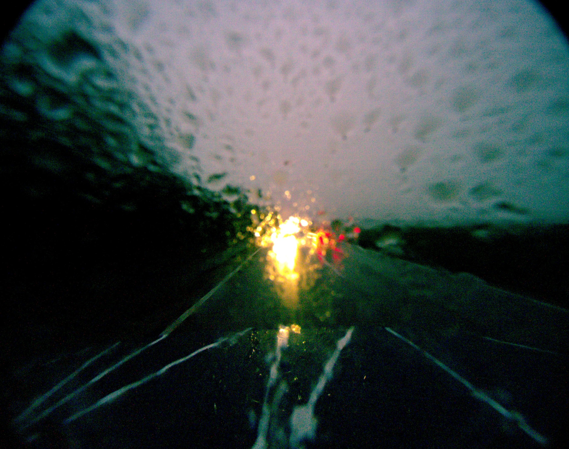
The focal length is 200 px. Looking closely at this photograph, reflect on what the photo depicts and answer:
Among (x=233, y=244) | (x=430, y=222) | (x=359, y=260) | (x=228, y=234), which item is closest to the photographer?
(x=430, y=222)

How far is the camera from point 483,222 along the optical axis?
177cm

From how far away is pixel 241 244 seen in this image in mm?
20118

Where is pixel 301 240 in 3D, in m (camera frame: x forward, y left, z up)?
(20.77, -1.68, -1.44)

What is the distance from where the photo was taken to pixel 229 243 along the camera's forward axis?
19.8 m

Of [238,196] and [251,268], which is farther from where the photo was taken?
[238,196]

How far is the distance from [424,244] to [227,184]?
2819cm

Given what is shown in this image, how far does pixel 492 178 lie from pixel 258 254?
421 inches

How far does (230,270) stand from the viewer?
7.95 m

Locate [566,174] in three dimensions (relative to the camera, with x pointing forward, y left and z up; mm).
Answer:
(1290, -1816, 335)

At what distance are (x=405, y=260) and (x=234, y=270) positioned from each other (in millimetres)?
8649

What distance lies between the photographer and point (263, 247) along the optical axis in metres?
14.7

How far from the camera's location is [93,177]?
6.21m

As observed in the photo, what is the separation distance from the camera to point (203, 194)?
20360mm

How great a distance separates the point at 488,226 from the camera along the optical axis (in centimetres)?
160

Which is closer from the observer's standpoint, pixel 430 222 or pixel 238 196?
pixel 430 222

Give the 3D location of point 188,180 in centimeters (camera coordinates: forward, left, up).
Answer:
(1385, 673, 320)

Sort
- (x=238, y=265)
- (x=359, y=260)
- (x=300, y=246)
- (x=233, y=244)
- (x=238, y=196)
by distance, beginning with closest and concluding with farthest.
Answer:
(x=238, y=265), (x=359, y=260), (x=300, y=246), (x=233, y=244), (x=238, y=196)

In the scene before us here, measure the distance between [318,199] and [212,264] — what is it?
8.86 m

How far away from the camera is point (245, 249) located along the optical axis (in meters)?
14.5

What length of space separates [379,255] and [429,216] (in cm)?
1054

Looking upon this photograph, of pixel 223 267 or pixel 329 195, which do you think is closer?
pixel 329 195

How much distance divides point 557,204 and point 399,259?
10.0 metres
